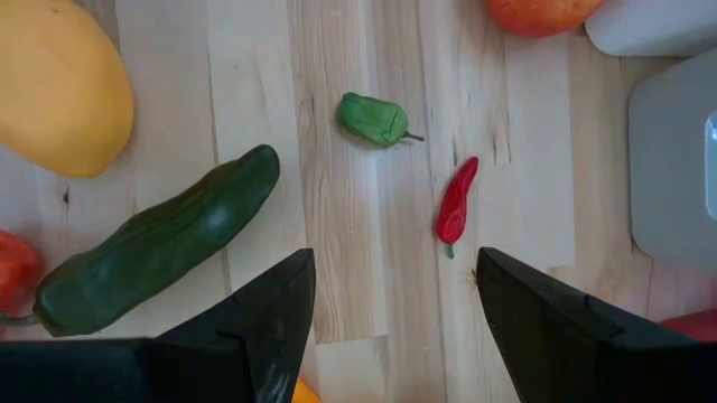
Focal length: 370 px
[request] From the gripper camera's point of view, where exactly is the red chili? Please answer with x, y, z in centimeters using the axes x forward, y left, z up.
[reply] (21.5, -5.4, -0.1)
[request] Along the camera axes (x forward, y left, z up), how far is the dark green cucumber from the camera in each direction? Give signed values in centimeters.
[reply] (16.3, 11.3, -3.3)
